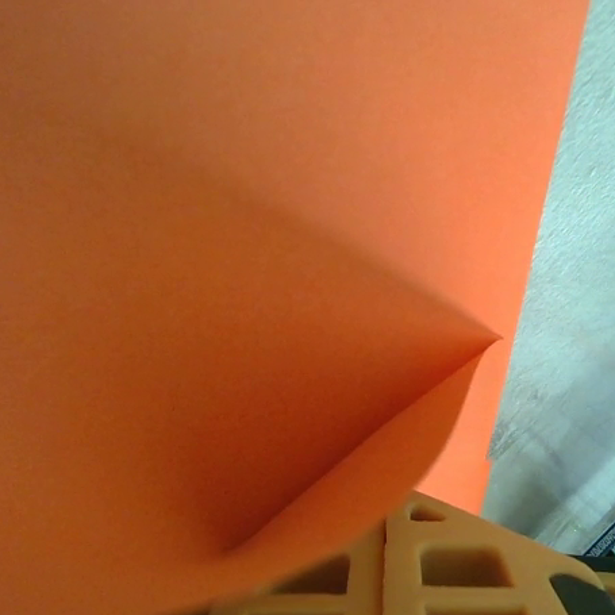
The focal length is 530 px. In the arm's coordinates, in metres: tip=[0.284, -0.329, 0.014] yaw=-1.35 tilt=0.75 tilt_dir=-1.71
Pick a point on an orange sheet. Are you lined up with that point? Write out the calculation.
Orange sheet: pixel (243, 222)
Where the gripper would land, going straight down: (371, 504)
Gap right in the image ~ -0.016 m
Gap up in the image ~ 0.063 m
Image right, in the arm's axes = (cos(yaw), sin(yaw)) = (cos(-1.35), sin(-1.35)) = (0.219, -0.976)
Image up, in the arm's axes = (-sin(yaw), cos(yaw)) = (0.976, 0.219)
Move = gap right * image right + gap up * image up = -0.016 * (0.219, -0.976) + 0.063 * (0.976, 0.219) = (0.058, 0.029) m
Goal = tip + move = (0.284, -0.329) + (0.058, 0.029) = (0.342, -0.300) m
Distance to move = sqrt(0.058**2 + 0.029**2) = 0.065 m
Lined up (within 0.02 m)? 0.065 >= 0.02, so no
